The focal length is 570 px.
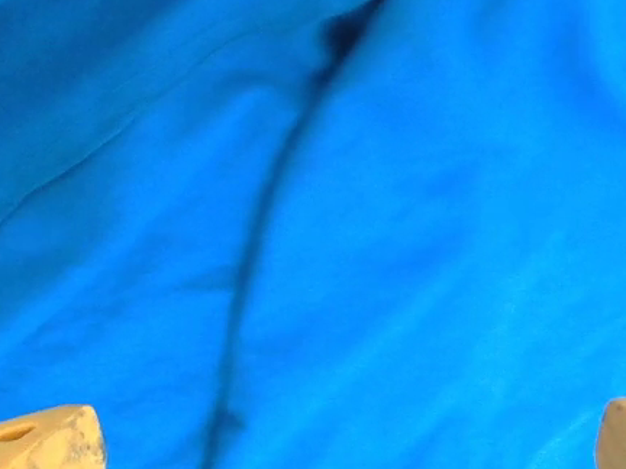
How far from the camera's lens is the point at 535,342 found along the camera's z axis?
0.24 m

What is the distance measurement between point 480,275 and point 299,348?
0.236ft

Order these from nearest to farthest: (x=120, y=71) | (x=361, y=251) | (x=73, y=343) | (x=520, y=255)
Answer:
1. (x=120, y=71)
2. (x=73, y=343)
3. (x=361, y=251)
4. (x=520, y=255)

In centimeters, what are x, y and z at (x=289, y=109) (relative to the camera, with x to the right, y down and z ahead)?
(-0.6, -3.4, 15.2)

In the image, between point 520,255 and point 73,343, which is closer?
point 73,343

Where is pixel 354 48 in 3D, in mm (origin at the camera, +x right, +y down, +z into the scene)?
(11, -49, 148)

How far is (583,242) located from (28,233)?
19.7 centimetres

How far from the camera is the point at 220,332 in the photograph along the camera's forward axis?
0.555 feet

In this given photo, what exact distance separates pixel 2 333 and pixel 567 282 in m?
0.20

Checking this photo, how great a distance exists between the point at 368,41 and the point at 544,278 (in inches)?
4.98

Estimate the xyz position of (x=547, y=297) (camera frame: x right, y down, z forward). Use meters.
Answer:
(0.095, 0.026, 0.228)

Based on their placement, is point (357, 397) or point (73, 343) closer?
point (73, 343)

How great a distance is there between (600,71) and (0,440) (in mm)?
195

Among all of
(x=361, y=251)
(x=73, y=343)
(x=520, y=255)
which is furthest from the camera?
(x=520, y=255)

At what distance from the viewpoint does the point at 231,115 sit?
146mm

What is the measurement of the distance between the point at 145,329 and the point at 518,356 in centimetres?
15.2

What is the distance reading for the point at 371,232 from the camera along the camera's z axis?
0.18 metres

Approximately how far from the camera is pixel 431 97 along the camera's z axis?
0.535ft

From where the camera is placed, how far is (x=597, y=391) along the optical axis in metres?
0.27

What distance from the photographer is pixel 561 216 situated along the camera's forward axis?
21.3 cm

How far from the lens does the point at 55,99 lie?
0.420 feet

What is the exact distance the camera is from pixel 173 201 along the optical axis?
0.15 metres

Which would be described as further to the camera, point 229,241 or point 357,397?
point 357,397
